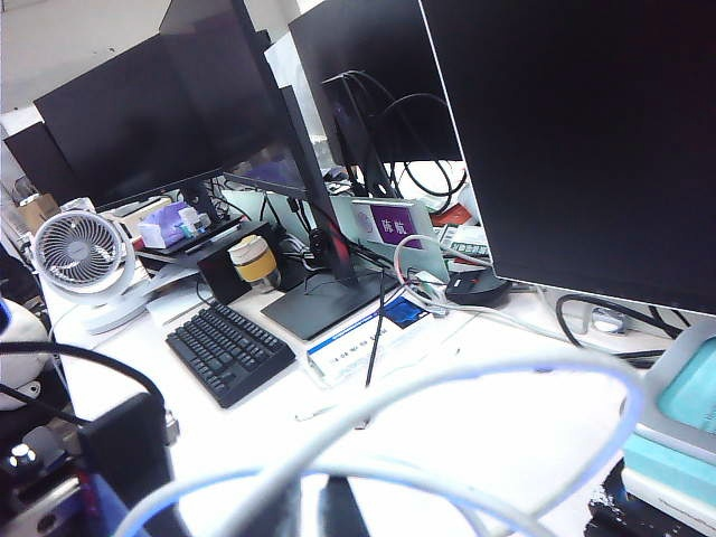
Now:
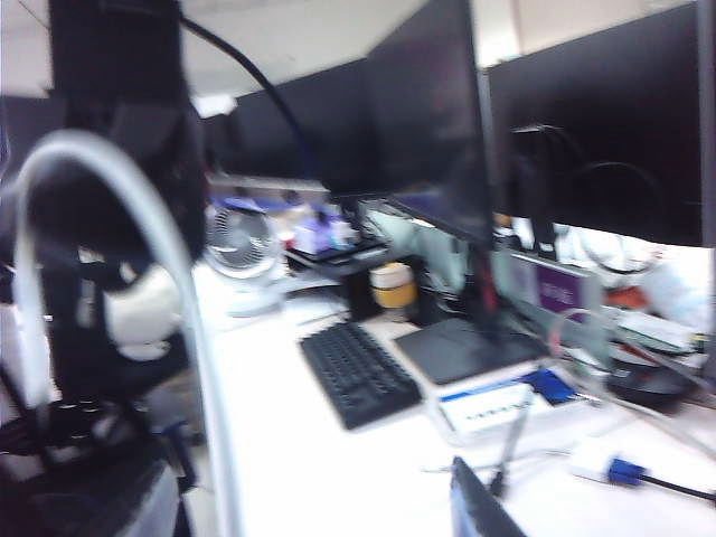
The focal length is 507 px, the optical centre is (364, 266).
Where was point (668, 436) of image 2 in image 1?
[500, 325]
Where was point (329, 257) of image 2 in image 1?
[182, 247]
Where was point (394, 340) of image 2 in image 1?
[261, 311]
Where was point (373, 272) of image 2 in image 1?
[230, 250]
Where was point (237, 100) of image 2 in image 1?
[36, 103]
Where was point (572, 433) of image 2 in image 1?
[425, 346]
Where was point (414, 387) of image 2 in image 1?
[285, 349]
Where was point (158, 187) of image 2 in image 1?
out of view
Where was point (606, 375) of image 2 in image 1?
[446, 288]
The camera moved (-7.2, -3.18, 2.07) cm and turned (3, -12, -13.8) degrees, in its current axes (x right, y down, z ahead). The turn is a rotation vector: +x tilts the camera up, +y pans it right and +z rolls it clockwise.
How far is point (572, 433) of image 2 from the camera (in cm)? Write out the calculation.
In image 1: (425, 346)
Lens distortion: small
With the camera's turn undone = (425, 346) rotated by (-3, 12, 13.8) degrees = (512, 404)
Disparity in x = 512 − 572 = -60 px
Pixels from centre = 512 − 364 = 148 px
Depth = (focal length × move right − pixels from centre × move ahead) ÷ disparity = (507 × (-7.2) − 148 × 2.07) ÷ (-60) = (-3650.4 − 306.36) ÷ (-60) = -3956.76 ÷ (-60) = 65.9 cm
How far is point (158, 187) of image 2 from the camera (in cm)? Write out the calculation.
In image 1: out of view, so can't triangulate
Depth by eye ≈ 18.8 cm
